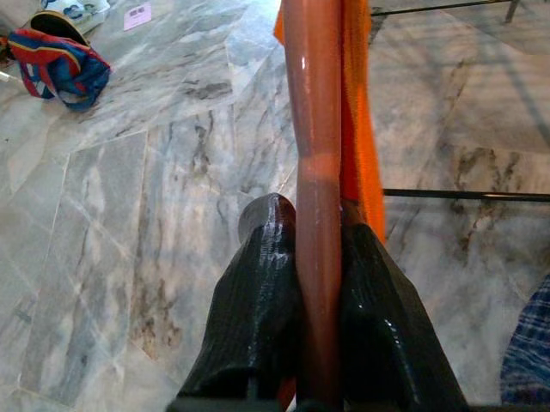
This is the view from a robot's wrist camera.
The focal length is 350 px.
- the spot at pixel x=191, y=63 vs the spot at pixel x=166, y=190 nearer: The spot at pixel x=166, y=190.
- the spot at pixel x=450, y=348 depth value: 65.9 centimetres.
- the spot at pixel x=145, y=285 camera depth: 87.8 centimetres.
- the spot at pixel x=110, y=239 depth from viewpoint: 96.5 centimetres.
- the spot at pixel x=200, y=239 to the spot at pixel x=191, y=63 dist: 65.2 centimetres.
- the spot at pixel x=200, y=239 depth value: 89.4 centimetres.
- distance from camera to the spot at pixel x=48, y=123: 126.0 centimetres.
